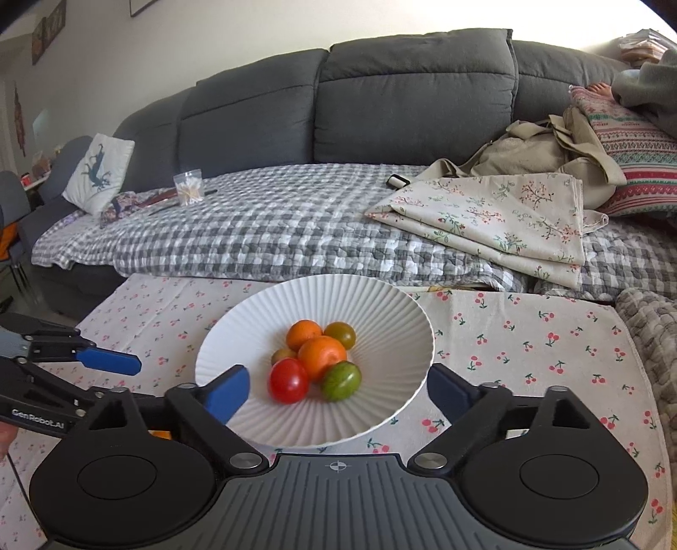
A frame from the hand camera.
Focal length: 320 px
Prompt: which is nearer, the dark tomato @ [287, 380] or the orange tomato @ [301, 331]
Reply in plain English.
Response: The dark tomato is closer to the camera.

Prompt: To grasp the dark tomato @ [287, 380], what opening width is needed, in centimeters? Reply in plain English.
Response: 3.3 centimetres, roughly.

